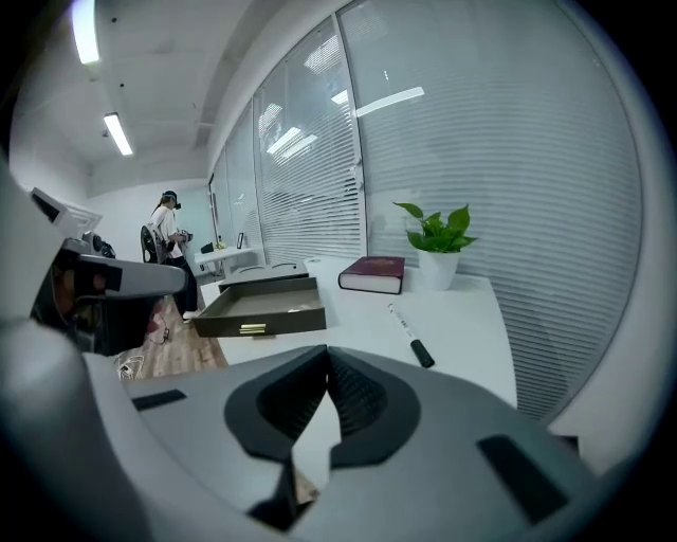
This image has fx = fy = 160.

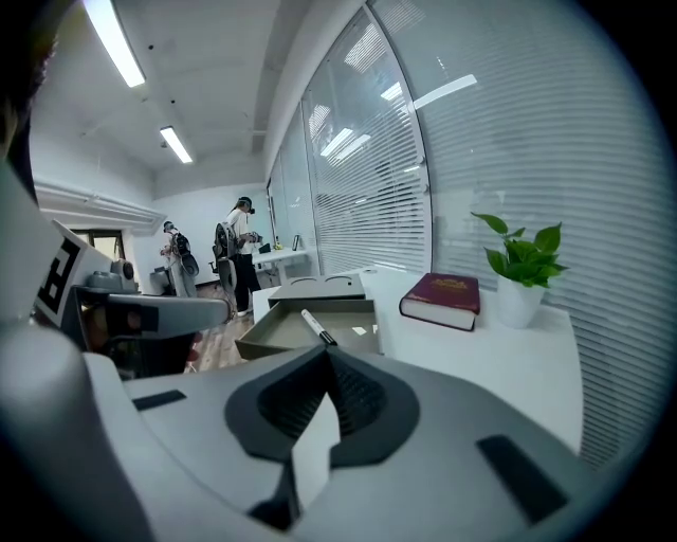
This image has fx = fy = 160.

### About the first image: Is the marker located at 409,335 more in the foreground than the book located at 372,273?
Yes.

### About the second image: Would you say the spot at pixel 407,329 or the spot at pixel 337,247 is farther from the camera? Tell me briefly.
The spot at pixel 337,247, by depth.

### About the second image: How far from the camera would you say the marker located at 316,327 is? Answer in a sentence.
It's roughly 29.9 cm from the lens.

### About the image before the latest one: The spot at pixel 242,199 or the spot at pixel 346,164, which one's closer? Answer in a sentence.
I'd say the spot at pixel 346,164.

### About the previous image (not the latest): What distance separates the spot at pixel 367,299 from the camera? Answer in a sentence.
That's 35.3 cm.

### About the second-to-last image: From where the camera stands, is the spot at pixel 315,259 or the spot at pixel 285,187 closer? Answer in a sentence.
It looks like the spot at pixel 315,259 is nearer.

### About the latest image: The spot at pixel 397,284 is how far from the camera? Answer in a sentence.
That's 52.9 cm.

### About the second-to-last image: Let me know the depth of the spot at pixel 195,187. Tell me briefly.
Maybe 270.4 cm.

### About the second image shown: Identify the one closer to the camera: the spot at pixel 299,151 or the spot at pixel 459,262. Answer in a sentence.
It's the spot at pixel 459,262.

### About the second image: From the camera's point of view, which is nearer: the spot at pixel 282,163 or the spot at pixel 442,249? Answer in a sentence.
It looks like the spot at pixel 442,249 is nearer.

